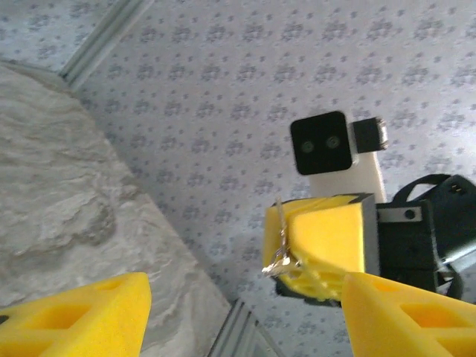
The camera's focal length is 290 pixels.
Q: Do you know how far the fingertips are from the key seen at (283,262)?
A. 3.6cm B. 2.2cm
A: A
